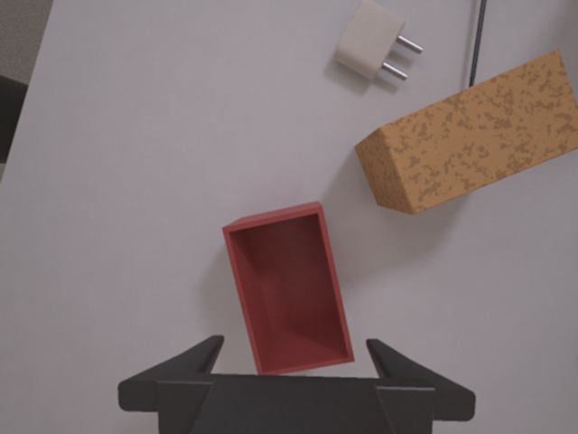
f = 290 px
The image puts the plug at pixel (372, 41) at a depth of 19 cm.
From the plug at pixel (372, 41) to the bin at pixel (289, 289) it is 18 cm.
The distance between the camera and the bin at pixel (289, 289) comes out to 22 cm.
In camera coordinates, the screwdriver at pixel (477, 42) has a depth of 19 cm.
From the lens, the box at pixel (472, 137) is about 14 cm away.
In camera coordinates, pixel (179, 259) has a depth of 23 cm.
